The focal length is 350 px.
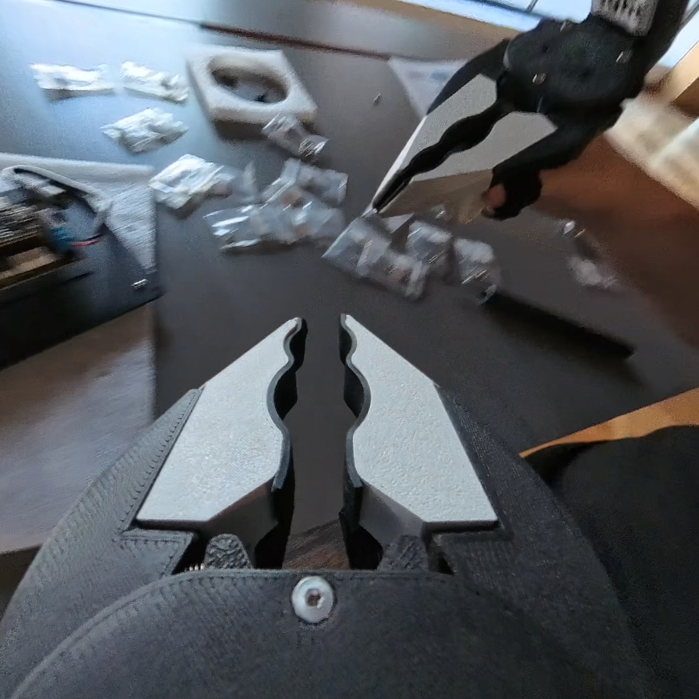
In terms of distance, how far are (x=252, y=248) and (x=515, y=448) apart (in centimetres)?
26.4

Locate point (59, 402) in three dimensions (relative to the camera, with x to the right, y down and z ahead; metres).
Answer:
(-0.167, 0.030, 0.191)

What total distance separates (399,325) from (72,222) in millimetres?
257

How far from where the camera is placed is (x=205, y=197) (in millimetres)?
305

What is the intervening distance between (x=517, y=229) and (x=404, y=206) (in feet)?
0.901

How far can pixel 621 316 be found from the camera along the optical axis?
0.411 metres

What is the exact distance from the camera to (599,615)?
0.054m

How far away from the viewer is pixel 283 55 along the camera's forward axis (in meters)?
0.467

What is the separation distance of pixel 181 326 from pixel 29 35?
0.368 meters

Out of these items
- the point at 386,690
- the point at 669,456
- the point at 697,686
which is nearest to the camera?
the point at 386,690

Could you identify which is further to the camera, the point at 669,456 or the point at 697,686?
the point at 669,456

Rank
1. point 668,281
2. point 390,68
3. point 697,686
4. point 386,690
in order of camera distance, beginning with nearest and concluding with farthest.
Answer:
point 386,690, point 697,686, point 668,281, point 390,68

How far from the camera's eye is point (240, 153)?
0.347 m

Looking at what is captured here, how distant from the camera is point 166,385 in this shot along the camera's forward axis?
8.60 inches

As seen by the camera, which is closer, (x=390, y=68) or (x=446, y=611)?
(x=446, y=611)

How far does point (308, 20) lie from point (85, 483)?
2.230ft

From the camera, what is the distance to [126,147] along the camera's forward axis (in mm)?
304

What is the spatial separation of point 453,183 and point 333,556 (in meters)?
0.227

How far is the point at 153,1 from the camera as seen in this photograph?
0.433 metres

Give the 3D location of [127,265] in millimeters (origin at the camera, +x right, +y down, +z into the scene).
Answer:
(-155, -59, 236)

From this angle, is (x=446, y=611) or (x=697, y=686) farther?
(x=697, y=686)

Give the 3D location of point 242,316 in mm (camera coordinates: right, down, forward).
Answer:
(-81, -25, 260)

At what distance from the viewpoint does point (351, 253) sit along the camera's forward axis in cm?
32.7
